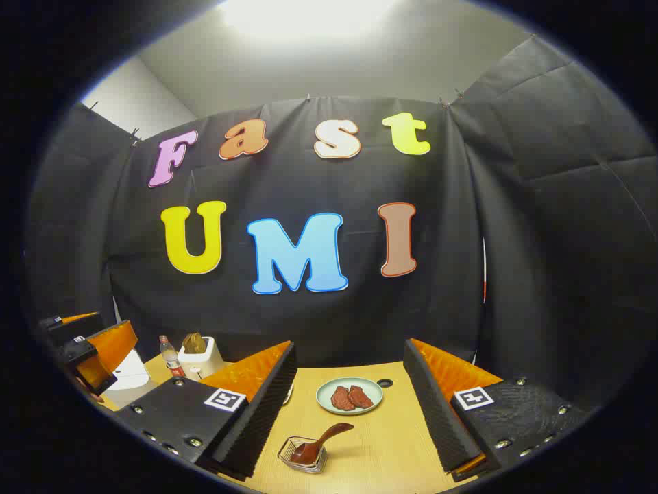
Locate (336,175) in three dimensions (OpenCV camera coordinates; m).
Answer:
(0.026, -0.308, 0.805)

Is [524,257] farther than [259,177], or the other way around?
[259,177]

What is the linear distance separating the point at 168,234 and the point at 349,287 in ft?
2.606

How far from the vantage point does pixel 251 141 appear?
826mm

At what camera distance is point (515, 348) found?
0.470 meters

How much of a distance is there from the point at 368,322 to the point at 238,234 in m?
0.614

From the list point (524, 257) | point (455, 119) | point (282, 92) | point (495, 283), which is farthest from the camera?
point (282, 92)

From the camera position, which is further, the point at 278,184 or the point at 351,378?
the point at 278,184

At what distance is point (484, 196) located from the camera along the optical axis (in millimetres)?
669

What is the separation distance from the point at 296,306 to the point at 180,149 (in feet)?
3.261

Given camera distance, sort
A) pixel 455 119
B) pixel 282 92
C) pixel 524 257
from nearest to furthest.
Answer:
pixel 524 257 → pixel 455 119 → pixel 282 92

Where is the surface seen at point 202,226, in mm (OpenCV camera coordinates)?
(-518, -95, 792)

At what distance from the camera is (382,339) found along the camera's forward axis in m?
0.760

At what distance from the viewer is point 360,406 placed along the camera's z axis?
1.433 ft

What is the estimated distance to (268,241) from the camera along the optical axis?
78.4 cm

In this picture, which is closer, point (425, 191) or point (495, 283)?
point (495, 283)

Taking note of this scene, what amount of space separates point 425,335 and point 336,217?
637mm

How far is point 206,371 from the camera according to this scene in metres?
0.502

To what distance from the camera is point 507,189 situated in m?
0.560

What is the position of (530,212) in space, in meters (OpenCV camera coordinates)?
(0.633, -0.132, 0.474)

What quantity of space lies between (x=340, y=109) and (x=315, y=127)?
0.184 meters

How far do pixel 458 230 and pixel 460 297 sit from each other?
0.977ft

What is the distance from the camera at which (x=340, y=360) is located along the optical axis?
2.474 ft
